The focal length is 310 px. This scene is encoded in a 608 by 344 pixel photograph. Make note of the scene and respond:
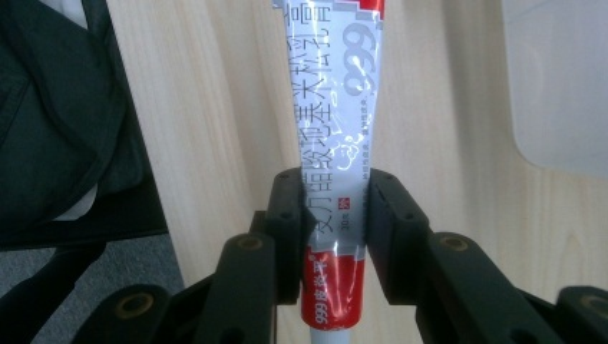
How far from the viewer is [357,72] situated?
80mm

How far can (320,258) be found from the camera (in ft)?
0.295

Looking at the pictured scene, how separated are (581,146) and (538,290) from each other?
0.111 metres

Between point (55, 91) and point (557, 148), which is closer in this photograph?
point (557, 148)

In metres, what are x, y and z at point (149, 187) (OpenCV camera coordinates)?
(-0.155, 0.016, 0.315)

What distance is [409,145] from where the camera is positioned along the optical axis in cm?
18.7

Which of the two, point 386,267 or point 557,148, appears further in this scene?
point 557,148

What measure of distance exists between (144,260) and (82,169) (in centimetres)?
58.6

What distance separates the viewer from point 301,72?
7.9 centimetres

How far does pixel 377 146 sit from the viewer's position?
18.5 centimetres

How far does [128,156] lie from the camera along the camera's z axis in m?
0.277

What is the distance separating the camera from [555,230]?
0.679 feet

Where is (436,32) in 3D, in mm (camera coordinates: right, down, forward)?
(76, -80, 177)

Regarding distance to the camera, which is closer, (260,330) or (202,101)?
(260,330)

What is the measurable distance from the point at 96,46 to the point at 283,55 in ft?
0.513

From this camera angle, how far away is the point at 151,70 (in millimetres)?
164

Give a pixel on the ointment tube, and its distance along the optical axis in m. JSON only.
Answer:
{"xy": [337, 165], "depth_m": 0.086}

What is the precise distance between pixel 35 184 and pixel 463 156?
31.5cm
